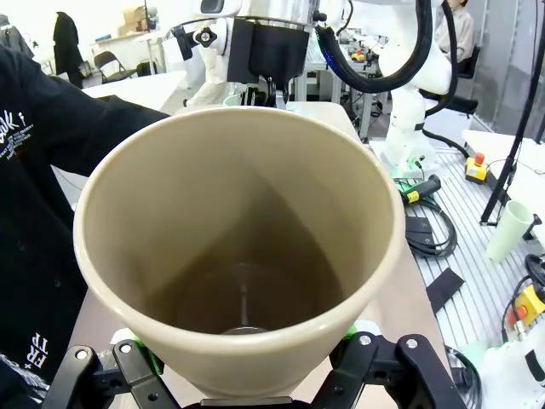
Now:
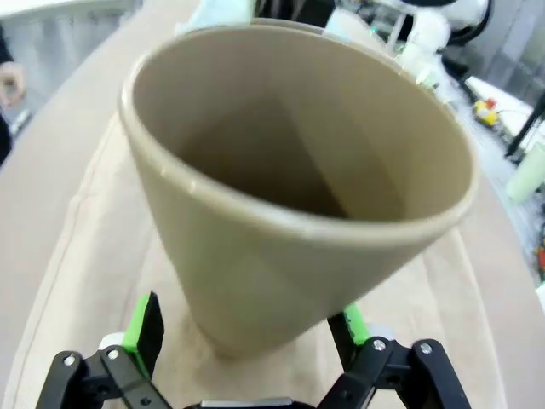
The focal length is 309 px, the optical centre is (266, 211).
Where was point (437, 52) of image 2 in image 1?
[416, 127]
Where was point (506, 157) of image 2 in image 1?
[481, 222]
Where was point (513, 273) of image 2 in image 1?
hidden
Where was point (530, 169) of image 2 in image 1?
[504, 231]
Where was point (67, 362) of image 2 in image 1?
on the gripper
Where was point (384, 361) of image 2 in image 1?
on the gripper
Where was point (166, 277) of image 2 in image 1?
[175, 374]
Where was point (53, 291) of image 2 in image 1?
hidden
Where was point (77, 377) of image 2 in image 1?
on the gripper
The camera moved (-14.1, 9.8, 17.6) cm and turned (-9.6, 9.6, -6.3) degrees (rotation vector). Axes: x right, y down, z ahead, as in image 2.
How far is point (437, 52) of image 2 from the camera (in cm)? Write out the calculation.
Same point in image 1: (416, 127)
Lens distortion: too large to triangulate
Estimated depth ~ 73.3 cm
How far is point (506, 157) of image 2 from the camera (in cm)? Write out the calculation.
Same point in image 1: (481, 222)
Lens distortion: too large to triangulate
Estimated depth ~ 59.0 cm
